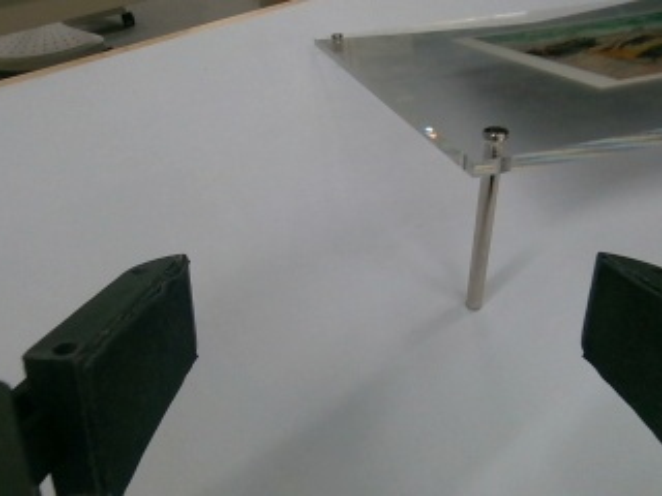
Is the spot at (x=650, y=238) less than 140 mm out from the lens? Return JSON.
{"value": false}

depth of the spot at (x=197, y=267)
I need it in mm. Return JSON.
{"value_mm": 196}

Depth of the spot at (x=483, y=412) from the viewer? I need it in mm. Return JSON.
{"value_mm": 147}

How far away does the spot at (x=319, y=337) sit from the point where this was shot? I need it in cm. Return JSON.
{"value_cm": 17.0}

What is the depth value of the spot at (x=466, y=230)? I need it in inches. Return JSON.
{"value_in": 8.0}

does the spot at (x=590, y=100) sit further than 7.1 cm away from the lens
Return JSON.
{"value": true}

